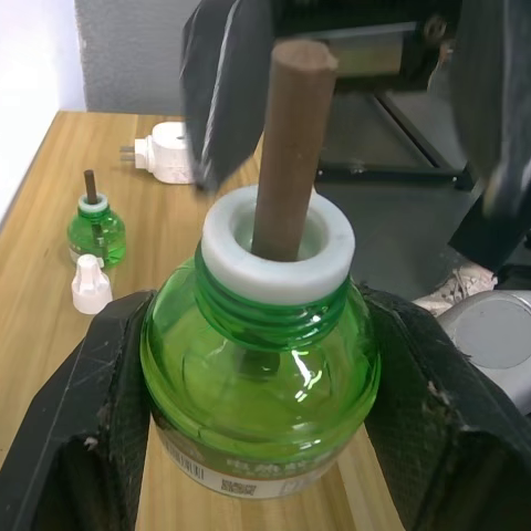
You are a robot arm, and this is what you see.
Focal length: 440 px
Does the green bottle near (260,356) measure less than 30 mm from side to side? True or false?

false

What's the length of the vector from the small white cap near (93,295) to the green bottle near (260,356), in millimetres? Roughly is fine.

239 mm

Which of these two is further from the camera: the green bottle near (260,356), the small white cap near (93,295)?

the small white cap

